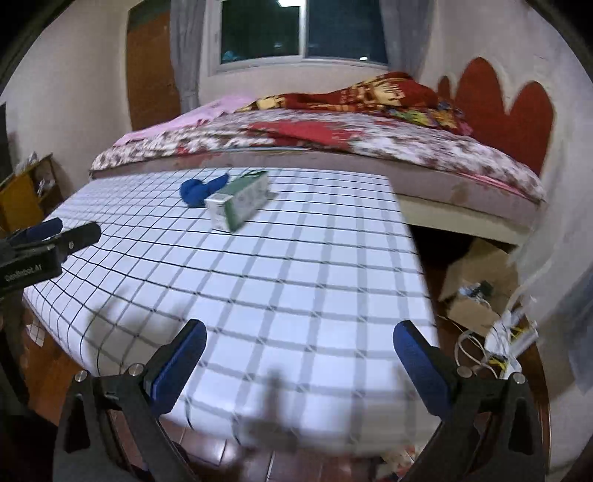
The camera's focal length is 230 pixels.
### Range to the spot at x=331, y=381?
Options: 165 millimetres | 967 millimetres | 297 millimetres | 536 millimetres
165 millimetres

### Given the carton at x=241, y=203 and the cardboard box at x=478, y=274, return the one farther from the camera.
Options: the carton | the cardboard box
the cardboard box

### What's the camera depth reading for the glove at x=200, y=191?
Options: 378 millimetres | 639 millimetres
378 millimetres

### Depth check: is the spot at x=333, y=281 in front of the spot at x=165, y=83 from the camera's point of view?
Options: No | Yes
Yes

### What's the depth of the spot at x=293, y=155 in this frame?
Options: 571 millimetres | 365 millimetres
571 millimetres

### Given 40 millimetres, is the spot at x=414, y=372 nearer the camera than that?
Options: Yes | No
No

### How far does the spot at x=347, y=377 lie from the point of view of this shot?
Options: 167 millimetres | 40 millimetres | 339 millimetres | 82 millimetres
167 millimetres

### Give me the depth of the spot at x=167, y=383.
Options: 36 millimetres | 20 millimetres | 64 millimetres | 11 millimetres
64 millimetres

